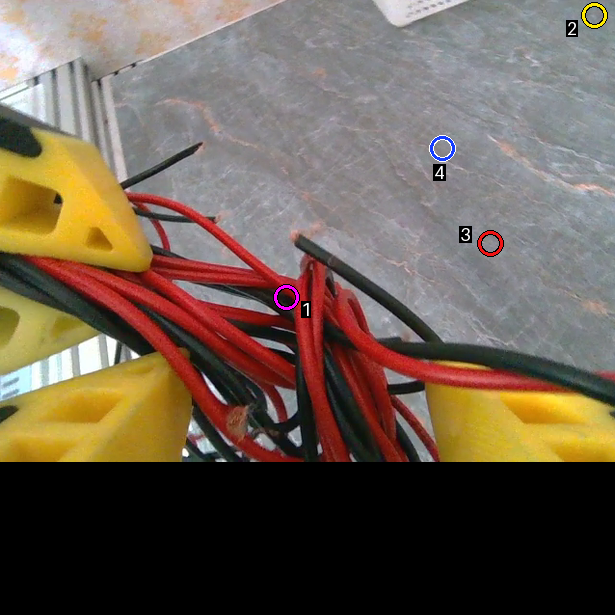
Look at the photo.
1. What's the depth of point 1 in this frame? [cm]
around 10.2 cm
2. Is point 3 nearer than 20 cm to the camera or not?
no
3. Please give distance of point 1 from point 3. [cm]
around 28.9 cm
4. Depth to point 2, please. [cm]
around 42.6 cm
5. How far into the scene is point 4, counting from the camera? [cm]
around 38.8 cm
